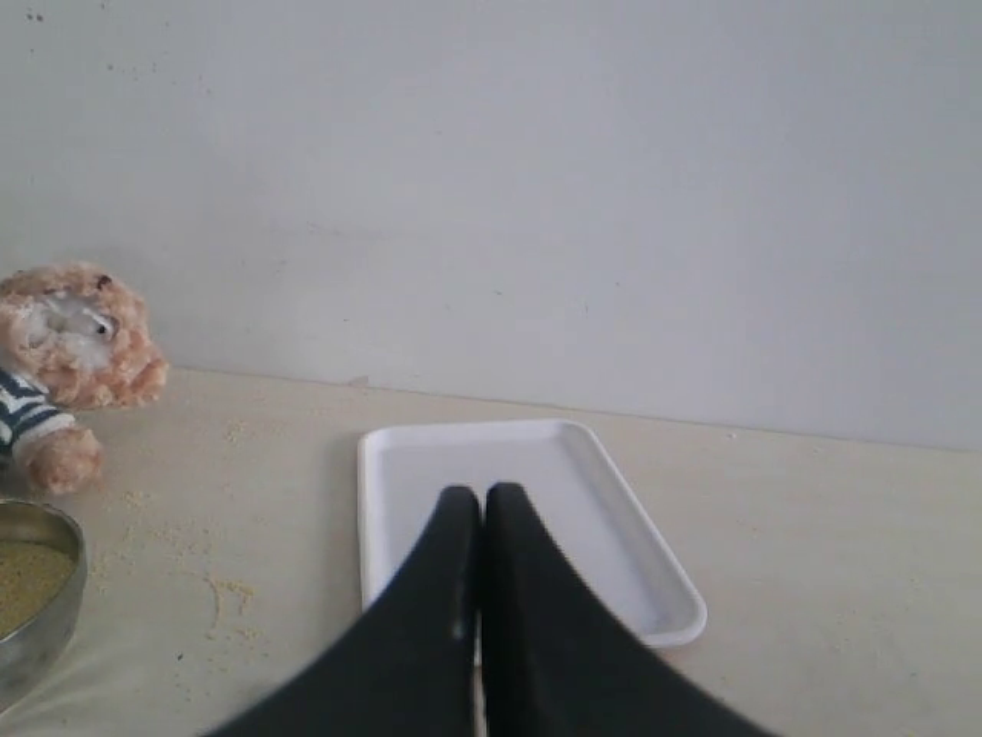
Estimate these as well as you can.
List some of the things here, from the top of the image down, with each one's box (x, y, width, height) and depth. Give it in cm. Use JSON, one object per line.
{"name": "fluffy plush toy", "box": [0, 263, 167, 231], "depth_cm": 53.6}
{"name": "white plastic tray", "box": [359, 419, 348, 229], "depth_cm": 58.6}
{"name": "metal bowl", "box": [0, 501, 87, 211], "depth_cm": 33.6}

